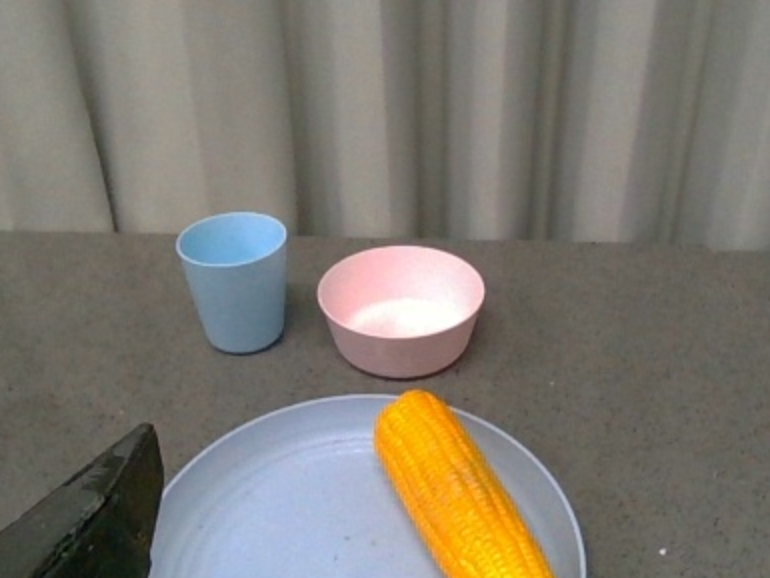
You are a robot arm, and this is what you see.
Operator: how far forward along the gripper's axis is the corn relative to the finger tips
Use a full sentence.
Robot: For the fingertips to be even with the corn, the arm must advance 191 mm.
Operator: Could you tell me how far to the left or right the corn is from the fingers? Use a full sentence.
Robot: The off-center distance of the corn from the gripper centerline is 24 mm right.
